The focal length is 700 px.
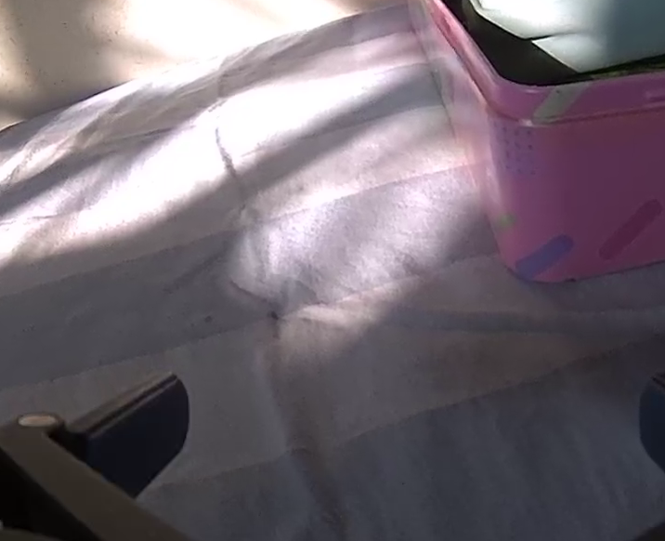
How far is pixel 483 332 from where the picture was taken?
0.215m

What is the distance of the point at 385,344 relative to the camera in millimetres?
223

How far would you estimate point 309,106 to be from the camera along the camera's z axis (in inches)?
14.53

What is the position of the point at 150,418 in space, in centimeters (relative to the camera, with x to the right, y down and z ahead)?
(-3.3, 2.7, 12.2)

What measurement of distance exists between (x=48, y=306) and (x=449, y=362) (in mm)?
175

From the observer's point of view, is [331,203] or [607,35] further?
[331,203]

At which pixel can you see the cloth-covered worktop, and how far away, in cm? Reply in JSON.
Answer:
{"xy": [243, 253], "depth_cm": 27.9}

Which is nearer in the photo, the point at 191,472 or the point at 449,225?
the point at 191,472

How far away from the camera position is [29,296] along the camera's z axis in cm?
29.2

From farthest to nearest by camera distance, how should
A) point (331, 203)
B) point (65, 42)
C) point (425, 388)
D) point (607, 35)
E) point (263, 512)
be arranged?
1. point (65, 42)
2. point (331, 203)
3. point (607, 35)
4. point (425, 388)
5. point (263, 512)

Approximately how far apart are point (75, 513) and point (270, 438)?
0.432 feet

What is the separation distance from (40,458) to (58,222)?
275 millimetres

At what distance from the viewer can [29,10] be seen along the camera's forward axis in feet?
1.453

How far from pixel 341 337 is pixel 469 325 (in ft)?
0.139

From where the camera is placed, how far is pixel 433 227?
0.863ft

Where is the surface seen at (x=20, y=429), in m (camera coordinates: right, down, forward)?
(-0.047, 0.024, 0.094)

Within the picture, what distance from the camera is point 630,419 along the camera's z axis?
17.5cm

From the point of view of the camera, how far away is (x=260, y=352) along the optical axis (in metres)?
0.233
